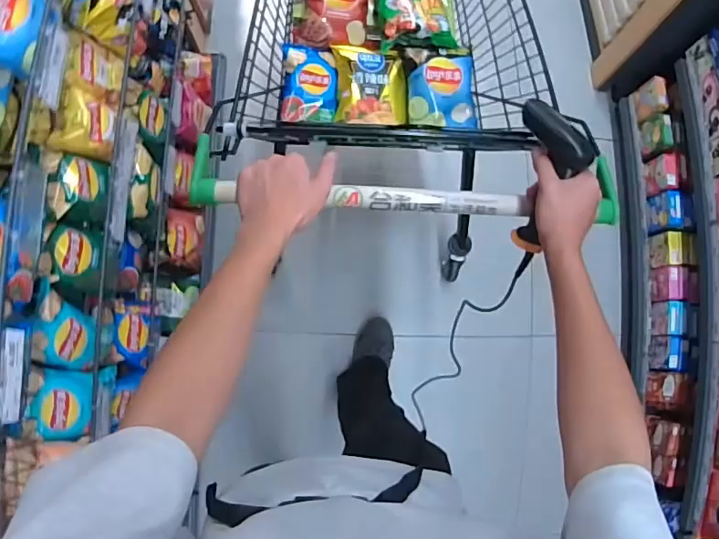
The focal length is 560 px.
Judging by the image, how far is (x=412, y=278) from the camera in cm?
161.1

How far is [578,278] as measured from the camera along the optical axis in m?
0.552

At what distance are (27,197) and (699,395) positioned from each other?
151.7cm

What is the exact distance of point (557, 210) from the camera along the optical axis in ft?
1.887

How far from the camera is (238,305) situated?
500 mm

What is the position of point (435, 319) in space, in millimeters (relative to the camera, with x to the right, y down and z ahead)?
(223, 146, 1631)

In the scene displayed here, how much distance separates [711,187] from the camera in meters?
1.258

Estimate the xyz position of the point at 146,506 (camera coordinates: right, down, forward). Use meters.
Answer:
(-0.126, 0.150, 0.309)

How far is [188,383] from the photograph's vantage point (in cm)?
43.7

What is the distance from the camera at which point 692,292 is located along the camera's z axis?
1.432 meters

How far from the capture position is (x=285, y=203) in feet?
1.938

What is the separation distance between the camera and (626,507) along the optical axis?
34.7cm

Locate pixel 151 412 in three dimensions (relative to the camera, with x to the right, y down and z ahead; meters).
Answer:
(-0.160, 0.115, 0.411)
